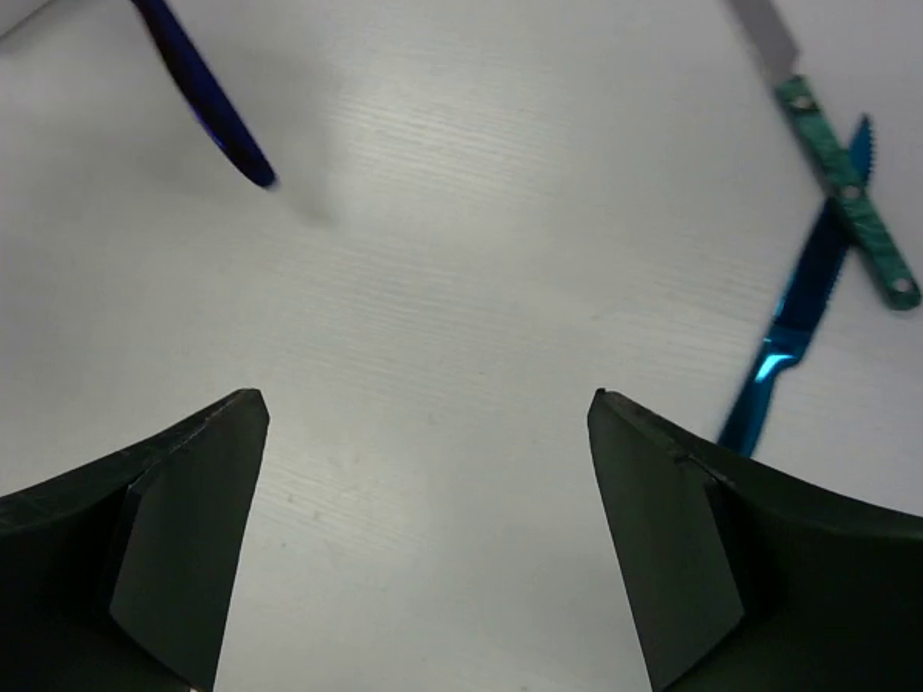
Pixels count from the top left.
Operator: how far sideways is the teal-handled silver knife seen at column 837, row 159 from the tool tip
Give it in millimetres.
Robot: Roughly 182 millimetres to the right for the teal-handled silver knife seen at column 837, row 159.
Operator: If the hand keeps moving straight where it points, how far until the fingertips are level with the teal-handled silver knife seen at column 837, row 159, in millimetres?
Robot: 147 millimetres in the pointing direction.
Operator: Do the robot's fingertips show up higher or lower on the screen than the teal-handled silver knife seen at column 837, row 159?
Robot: The robot's fingertips are lower in the image.
